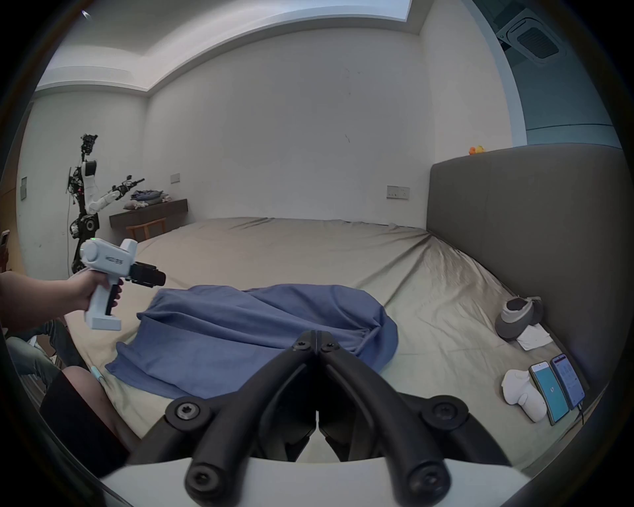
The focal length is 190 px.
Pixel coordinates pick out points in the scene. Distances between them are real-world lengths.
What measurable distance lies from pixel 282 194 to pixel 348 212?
538 mm

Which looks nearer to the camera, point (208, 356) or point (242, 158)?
point (208, 356)

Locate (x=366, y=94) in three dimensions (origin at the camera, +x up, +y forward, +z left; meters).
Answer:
(1.206, 1.046, -0.370)

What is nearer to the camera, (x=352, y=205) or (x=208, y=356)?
(x=208, y=356)

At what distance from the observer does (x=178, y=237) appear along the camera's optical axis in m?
1.040

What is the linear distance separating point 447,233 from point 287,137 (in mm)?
1315

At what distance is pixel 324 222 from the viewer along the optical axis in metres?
1.346

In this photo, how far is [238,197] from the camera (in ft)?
4.962

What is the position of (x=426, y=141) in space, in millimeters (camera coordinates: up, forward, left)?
(842, 1084, -817)

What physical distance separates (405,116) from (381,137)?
0.282 metres

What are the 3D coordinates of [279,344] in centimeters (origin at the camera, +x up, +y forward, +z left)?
(-14.6, 27.5, 6.1)

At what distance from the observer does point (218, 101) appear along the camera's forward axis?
120.7 cm

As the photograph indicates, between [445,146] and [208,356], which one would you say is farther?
[445,146]

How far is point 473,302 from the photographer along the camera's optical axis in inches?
15.50

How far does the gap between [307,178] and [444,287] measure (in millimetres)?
1207

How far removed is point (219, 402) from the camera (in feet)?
0.160

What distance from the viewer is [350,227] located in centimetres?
121.0

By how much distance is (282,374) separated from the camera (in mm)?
66

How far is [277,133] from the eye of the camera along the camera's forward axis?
4.169ft

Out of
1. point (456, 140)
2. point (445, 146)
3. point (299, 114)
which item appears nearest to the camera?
point (456, 140)

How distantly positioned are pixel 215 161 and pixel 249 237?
1.040m

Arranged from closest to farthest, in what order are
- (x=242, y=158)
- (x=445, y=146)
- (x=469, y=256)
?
(x=469, y=256) < (x=445, y=146) < (x=242, y=158)

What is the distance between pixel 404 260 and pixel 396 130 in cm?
106.0
